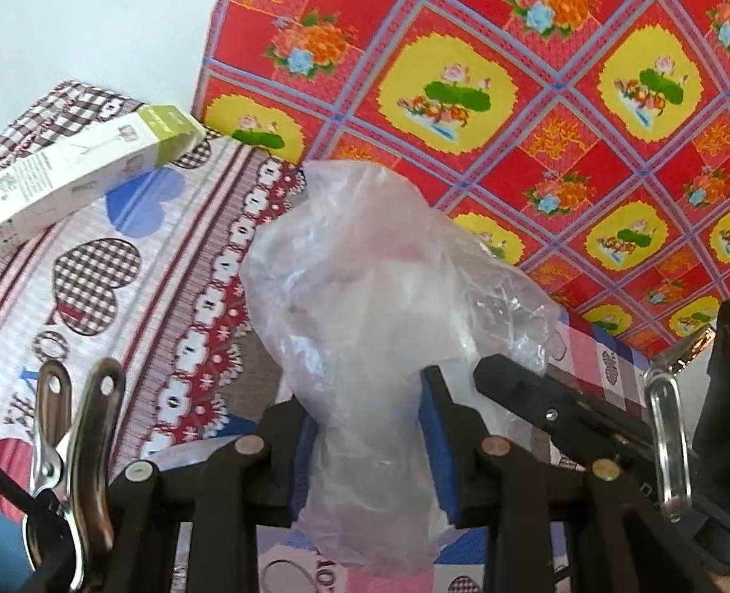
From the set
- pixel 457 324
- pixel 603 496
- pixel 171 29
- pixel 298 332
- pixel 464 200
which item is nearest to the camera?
pixel 603 496

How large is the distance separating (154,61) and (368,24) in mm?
224

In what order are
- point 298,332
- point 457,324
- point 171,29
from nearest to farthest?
point 298,332 → point 457,324 → point 171,29

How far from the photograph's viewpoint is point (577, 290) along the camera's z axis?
474 mm

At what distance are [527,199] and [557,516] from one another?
36.7 cm

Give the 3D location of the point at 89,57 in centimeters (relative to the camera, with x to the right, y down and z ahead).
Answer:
(-31.3, -26.5, 26.4)

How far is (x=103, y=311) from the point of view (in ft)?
0.715

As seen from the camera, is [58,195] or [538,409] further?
[58,195]

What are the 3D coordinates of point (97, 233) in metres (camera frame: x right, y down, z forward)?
(-0.216, -0.048, 0.239)

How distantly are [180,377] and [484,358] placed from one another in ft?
0.654

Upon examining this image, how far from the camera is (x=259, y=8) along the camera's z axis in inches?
9.01

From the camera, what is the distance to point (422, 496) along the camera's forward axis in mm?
108

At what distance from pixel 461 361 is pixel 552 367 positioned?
14.20 inches

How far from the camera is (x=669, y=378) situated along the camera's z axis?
75mm

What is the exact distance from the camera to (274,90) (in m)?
0.301

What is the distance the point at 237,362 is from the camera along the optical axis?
0.831 ft

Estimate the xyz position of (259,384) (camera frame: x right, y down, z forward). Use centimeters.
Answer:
(-7.5, 6.4, 25.3)

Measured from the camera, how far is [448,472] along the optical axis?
2.90 inches

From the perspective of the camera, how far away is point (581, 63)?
9.11 inches

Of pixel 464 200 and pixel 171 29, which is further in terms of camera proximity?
pixel 464 200

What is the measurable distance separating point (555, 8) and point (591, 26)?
0.036 metres

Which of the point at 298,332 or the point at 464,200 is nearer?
the point at 298,332

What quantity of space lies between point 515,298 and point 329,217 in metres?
0.079
